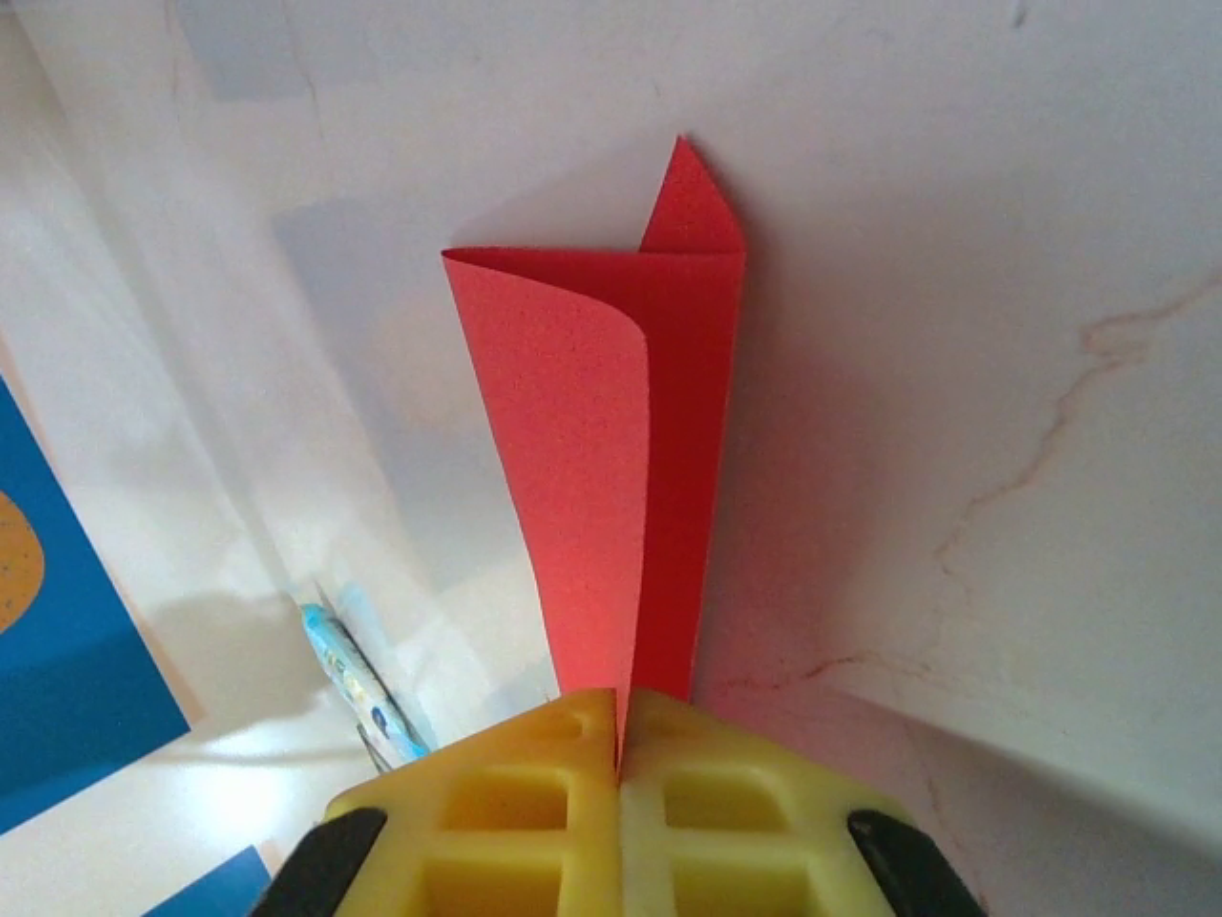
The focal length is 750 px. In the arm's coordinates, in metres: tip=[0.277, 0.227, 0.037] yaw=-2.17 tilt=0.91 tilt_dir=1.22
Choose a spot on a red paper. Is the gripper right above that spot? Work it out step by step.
Red paper: at (600, 348)
Where the gripper would land: (765, 622)
Error right in the image ≈ -0.028 m
Error up in the image ≈ 0.035 m
Image right, in the arm's axes = (cos(yaw), sin(yaw)) = (cos(-2.17), sin(-2.17)) = (-0.564, -0.826)
Image up, in the arm's axes = (-sin(yaw), cos(yaw)) = (0.826, -0.564)
Move = error right × image right + error up × image up = -0.028 × (-0.564, -0.826) + 0.035 × (0.826, -0.564) = (0.045, 0.003) m
New position = tip + move = (0.277, 0.227) + (0.045, 0.003) = (0.322, 0.230) m
Distance to move = √(0.045² + 0.003²) = 0.045 m
Lined up (within 0.02 m)? 0.045 ≥ 0.02, so no
